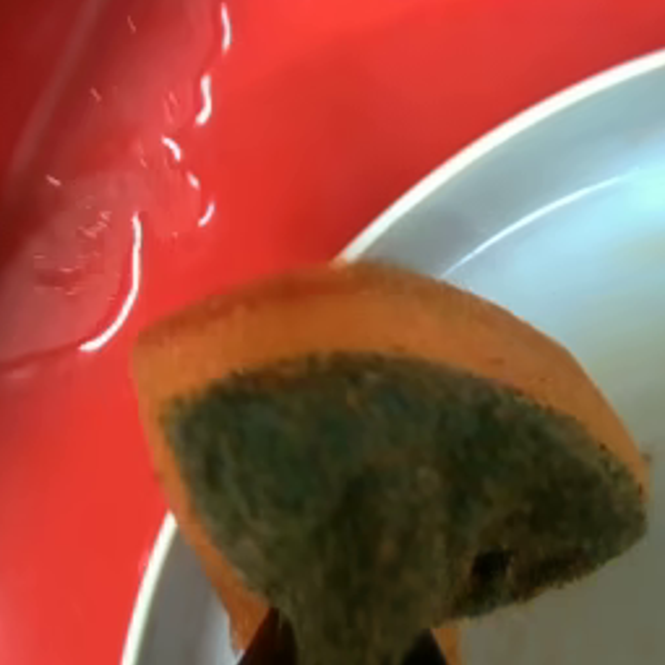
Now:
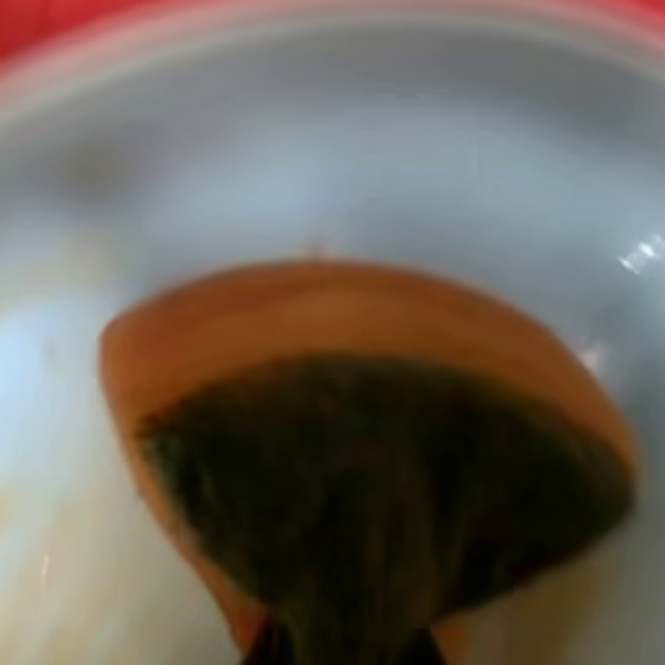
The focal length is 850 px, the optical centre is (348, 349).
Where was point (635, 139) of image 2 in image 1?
out of view
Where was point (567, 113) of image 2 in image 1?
out of view
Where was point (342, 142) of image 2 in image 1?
out of view
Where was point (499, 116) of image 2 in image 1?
out of view
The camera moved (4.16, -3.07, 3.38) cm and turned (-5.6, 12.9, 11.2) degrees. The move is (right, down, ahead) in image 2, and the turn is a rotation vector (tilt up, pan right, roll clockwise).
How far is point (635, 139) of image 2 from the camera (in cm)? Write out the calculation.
In image 1: out of view, so can't triangulate
Depth ≈ 10.9 cm
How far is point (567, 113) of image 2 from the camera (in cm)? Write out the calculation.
In image 1: out of view, so can't triangulate
Depth ≈ 10.5 cm
